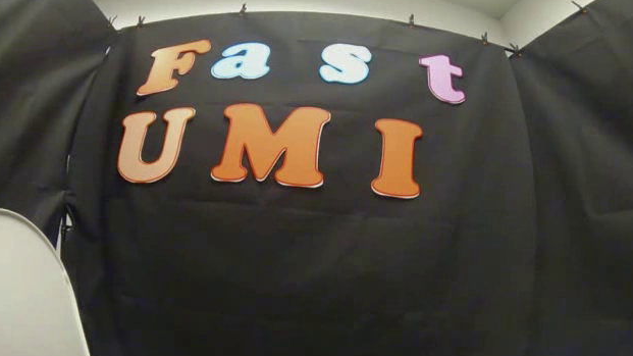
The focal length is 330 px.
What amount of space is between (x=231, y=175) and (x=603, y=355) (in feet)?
4.930

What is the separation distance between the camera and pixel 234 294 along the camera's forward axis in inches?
40.36

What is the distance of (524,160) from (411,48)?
2.401ft

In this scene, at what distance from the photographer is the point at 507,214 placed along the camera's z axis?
3.554 ft

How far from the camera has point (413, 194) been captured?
3.627ft

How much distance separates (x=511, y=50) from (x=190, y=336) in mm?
2043

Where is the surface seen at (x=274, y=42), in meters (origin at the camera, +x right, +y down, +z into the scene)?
(-0.193, -0.704, 1.373)

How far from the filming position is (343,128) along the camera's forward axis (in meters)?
1.190

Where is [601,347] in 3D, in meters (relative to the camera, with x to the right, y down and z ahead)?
(0.979, 0.586, 0.677)

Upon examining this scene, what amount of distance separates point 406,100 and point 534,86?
25.23 inches

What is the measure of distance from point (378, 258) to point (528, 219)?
615 millimetres

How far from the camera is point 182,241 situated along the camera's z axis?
109.1 centimetres

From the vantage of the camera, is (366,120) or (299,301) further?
(366,120)

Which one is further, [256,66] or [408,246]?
[256,66]

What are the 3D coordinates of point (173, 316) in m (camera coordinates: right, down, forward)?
(-0.532, 0.536, 1.028)

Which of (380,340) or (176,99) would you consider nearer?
(380,340)

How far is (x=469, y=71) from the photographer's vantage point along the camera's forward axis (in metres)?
1.326

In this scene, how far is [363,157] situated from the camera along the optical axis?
1.150 m

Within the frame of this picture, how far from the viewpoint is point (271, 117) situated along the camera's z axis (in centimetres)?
121.0

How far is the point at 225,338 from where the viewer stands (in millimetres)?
988

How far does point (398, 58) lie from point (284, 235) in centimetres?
95.7
